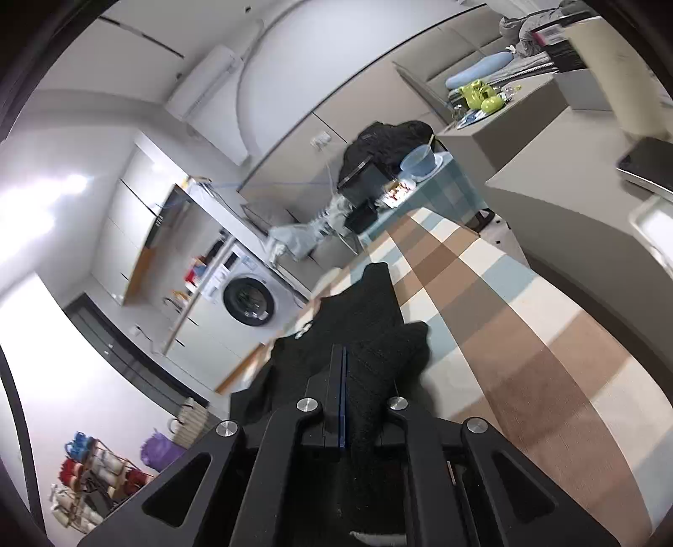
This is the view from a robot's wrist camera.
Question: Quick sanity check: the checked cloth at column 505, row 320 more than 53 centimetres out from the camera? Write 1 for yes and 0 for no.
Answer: 0

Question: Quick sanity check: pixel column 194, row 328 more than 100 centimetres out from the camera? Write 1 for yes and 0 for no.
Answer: 1

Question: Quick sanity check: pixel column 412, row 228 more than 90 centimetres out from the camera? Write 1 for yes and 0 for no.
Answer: 0

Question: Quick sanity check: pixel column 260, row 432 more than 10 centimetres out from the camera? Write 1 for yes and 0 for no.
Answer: 0

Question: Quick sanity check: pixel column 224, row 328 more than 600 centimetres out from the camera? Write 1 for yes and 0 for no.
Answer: 0

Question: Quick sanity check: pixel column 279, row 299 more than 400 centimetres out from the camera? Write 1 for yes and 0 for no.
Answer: 0

